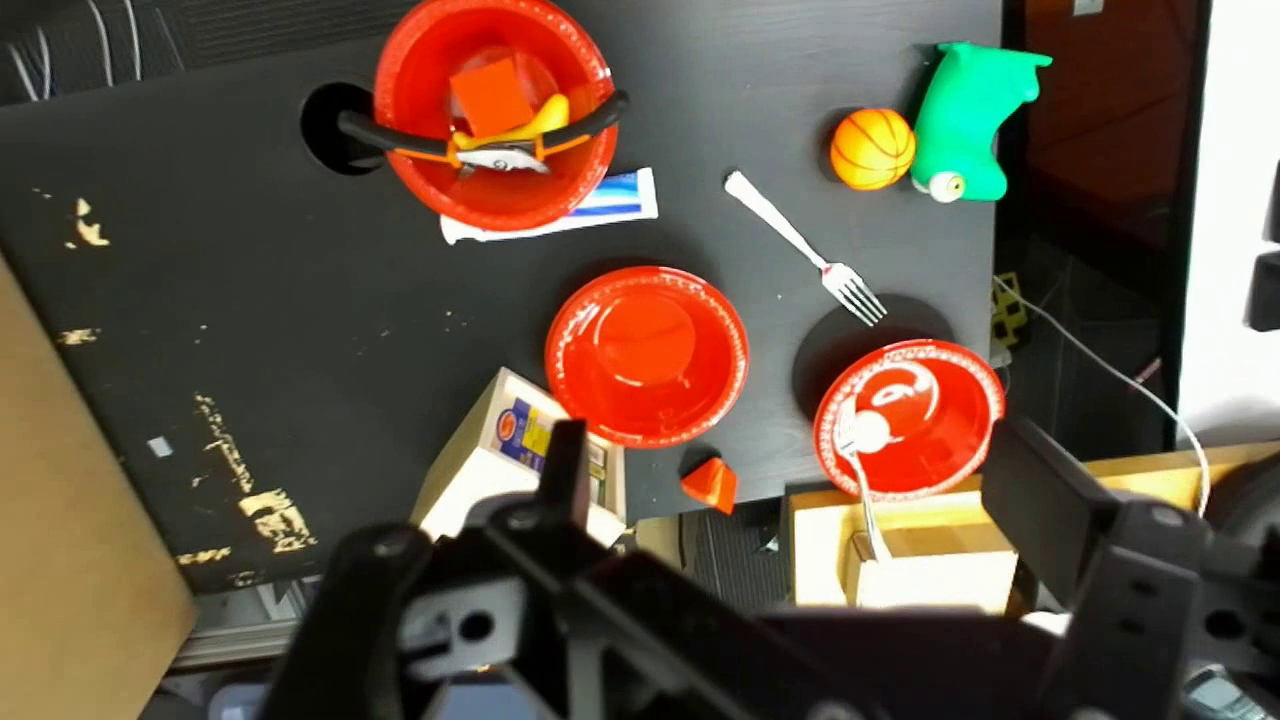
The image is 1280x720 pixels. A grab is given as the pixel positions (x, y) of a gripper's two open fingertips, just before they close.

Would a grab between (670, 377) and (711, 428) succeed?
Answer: Yes

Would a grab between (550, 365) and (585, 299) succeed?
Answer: No

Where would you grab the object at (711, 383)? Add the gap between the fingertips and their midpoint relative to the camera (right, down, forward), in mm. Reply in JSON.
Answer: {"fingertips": [[684, 327], [739, 289]], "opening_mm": 59, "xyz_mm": [58, -47, 646]}

